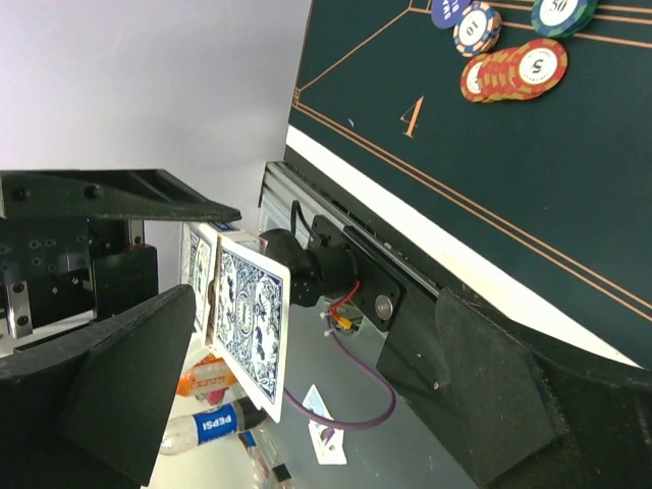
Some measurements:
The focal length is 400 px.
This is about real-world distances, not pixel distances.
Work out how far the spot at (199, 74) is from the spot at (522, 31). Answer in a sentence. Measured in 3D, the distance from the spot at (199, 74) to the spot at (522, 31) is 45.2 cm.
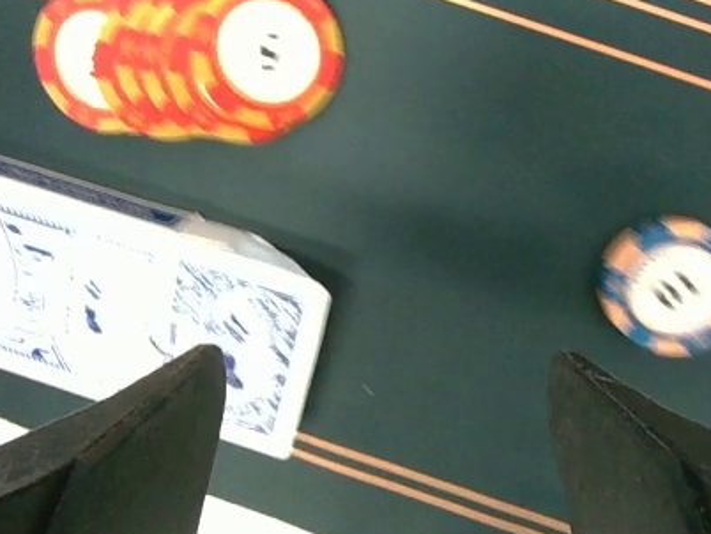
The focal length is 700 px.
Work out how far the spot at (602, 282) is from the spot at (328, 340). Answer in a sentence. Measured in 3D, the distance from the spot at (602, 282) to the spot at (328, 340) is 8.8 cm.
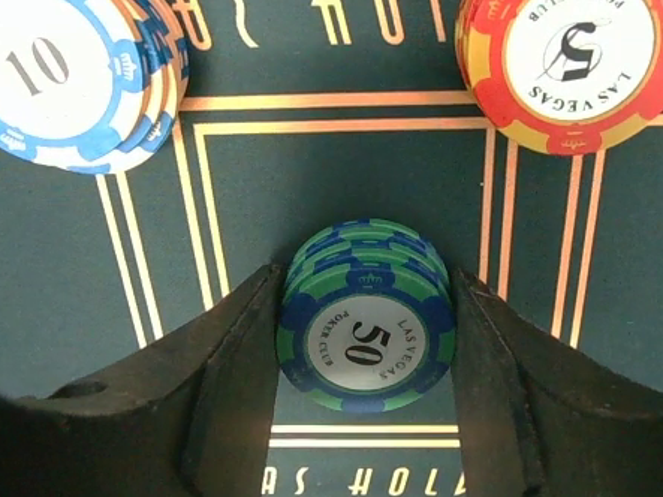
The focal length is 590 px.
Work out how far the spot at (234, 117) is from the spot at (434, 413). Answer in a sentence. Measured in 3D, the distance from the spot at (234, 117) to the spot at (434, 413) is 10.1 cm.
